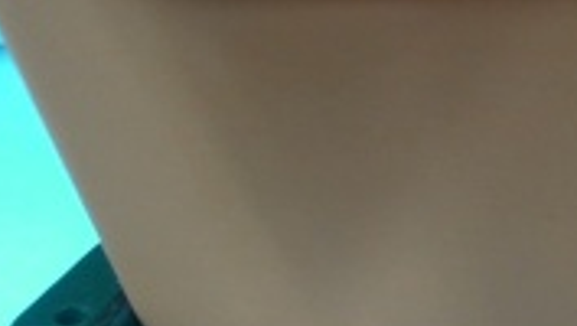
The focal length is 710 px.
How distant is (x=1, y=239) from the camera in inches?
8.84

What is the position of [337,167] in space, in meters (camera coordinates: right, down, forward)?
(0.004, 0.000, 0.049)

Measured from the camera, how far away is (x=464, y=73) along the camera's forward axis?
0.042 m

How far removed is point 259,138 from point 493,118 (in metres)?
0.016

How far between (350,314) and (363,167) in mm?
16

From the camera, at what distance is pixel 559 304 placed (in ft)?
0.180

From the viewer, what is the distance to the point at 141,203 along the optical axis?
2.28 inches

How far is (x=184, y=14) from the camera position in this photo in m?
0.044

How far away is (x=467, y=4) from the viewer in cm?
4.0

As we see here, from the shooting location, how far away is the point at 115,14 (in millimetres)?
46

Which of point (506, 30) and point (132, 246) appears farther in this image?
point (132, 246)

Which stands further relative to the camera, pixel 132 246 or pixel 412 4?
pixel 132 246

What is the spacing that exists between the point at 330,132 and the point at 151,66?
0.012m

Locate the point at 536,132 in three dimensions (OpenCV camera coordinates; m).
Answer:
(0.016, -0.002, 0.044)

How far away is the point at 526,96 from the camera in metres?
0.043

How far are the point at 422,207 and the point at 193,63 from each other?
0.060 ft

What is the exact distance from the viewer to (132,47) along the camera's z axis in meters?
0.047

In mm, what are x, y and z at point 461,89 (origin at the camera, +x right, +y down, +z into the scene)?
(11, -5, 43)

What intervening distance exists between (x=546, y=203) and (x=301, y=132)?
0.059ft
